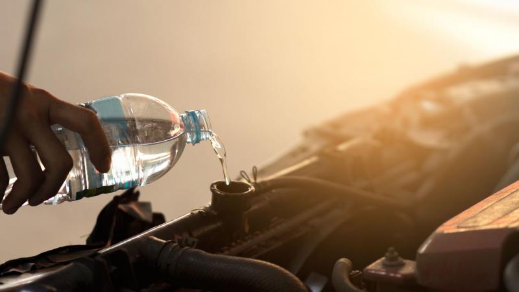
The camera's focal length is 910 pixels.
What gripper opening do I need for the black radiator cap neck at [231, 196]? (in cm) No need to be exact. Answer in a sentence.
It measures about 4 centimeters.
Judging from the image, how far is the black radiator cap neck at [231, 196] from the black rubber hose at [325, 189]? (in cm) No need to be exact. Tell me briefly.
Roughly 16 centimeters.
